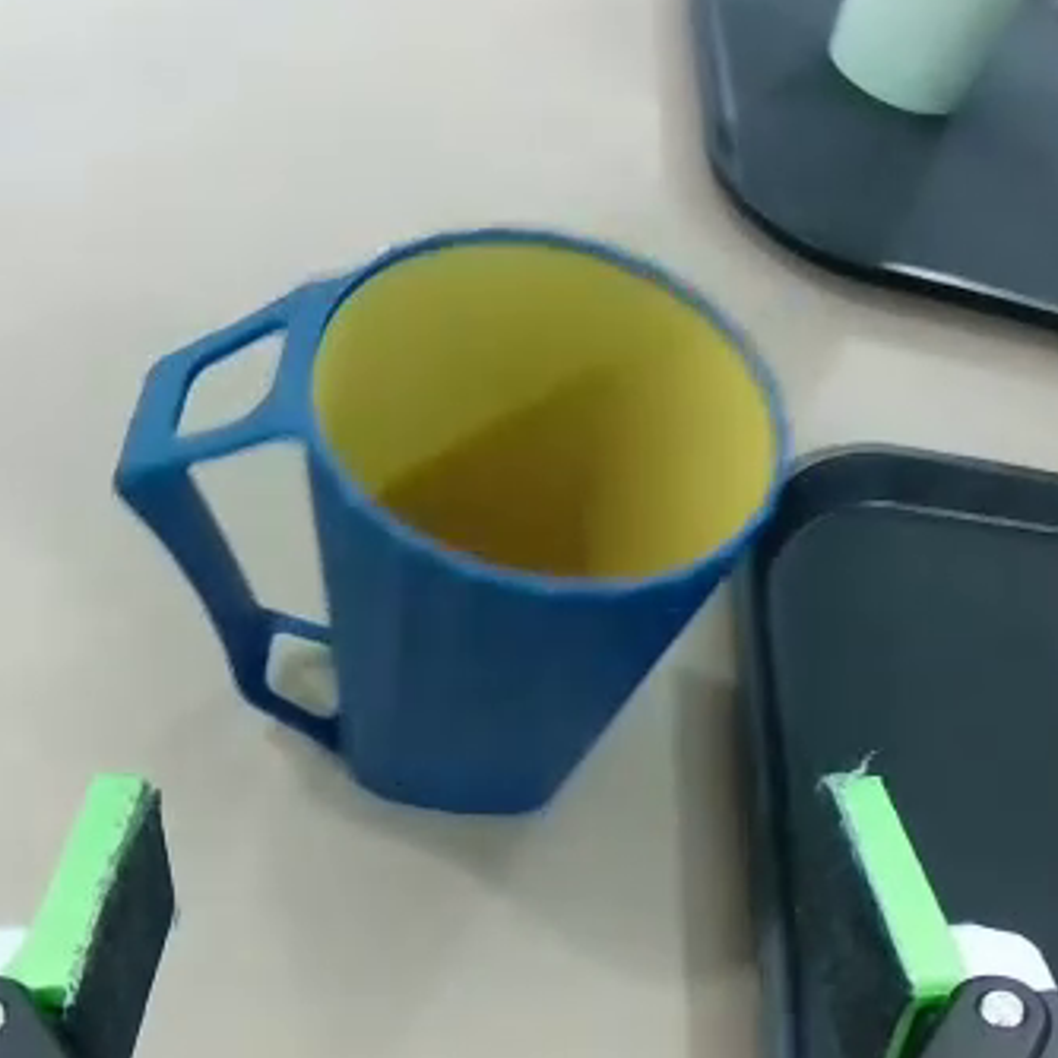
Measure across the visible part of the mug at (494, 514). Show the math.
True size ≈ 8.7 cm
Opposite edges: (242, 320), (666, 647)
Size in the image = √((666 - 242)² + (647 - 320)²) = 535 px
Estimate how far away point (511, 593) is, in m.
0.154
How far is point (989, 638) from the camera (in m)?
0.304
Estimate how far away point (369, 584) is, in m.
0.170
